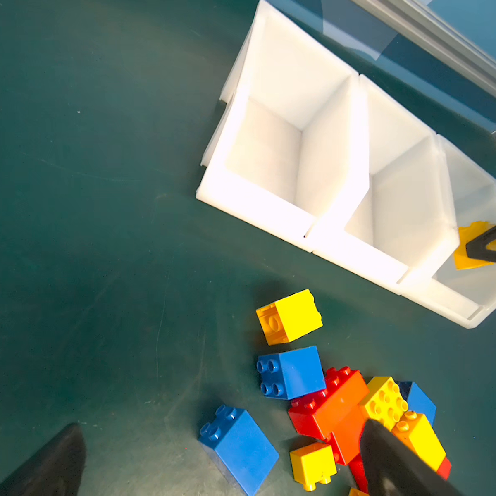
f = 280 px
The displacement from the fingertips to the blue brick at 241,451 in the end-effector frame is 1.2 centimeters right, 9.4 centimeters down and 4.3 centimeters forward.
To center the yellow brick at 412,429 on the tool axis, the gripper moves 16.6 centimeters right and 14.6 centimeters down.
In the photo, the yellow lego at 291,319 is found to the right of the gripper.
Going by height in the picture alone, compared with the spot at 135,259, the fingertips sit lower.
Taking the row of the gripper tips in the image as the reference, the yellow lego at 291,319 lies above it.
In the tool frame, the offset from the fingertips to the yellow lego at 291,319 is 5.5 centimeters right, 5.4 centimeters down and 11.6 centimeters forward.
